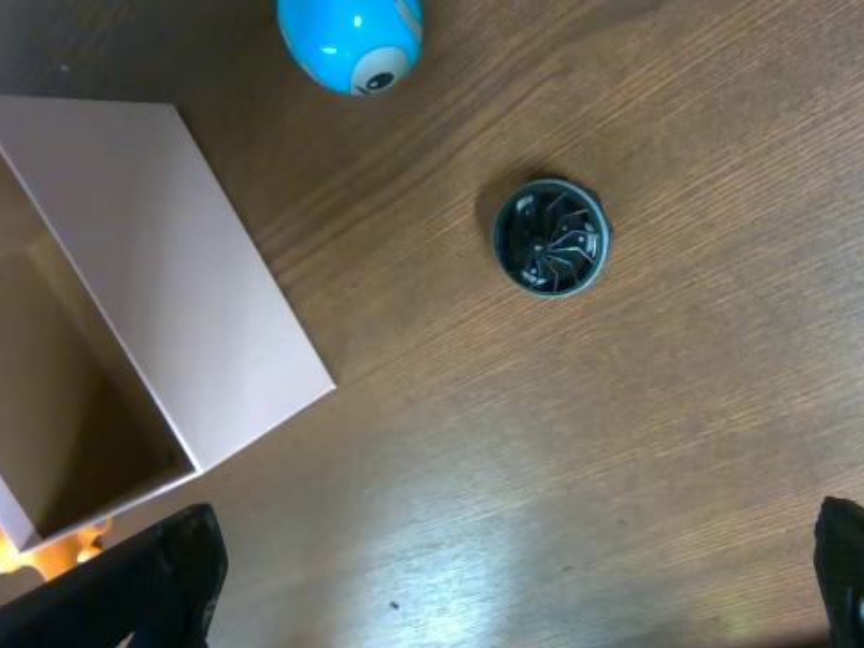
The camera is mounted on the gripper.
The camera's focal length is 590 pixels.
What planar move lines the claw up with the blue ball, no forward motion?
A. 6cm right, 8cm up
B. 6cm left, 8cm up
C. 6cm left, 8cm down
D. 6cm right, 8cm down
-> B
how far in front of the tool tip is the box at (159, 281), along the approach
A. 19cm
B. 11cm
-> A
Please estimate how far the blue ball lies ahead of the gripper tips along its pointing axis.
A. 31cm
B. 53cm
C. 18cm
D. 11cm
-> C
Is the box left or right of the robot hand?
A. right
B. left
-> B
